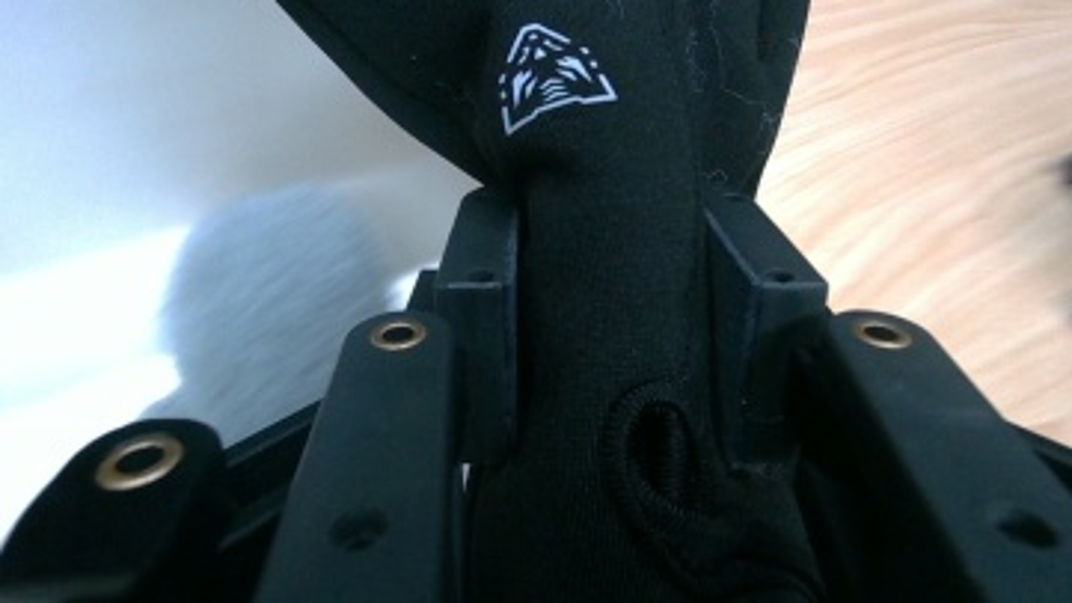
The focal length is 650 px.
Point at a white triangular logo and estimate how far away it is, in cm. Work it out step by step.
Pixel: (553, 75)
Edge pixels: (496, 87), (592, 56)
Size in pixels = √((592 - 496)² + (87 - 56)²) = 101 px
Physical size ≈ 1.5 cm
Depth = focal length × physical size / size in pixels = 650 × 1.5 / 101 = 9.7 cm
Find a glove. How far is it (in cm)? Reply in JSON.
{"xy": [604, 337], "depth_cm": 8.5}
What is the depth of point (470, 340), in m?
0.081
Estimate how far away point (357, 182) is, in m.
0.309
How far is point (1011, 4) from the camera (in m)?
0.488
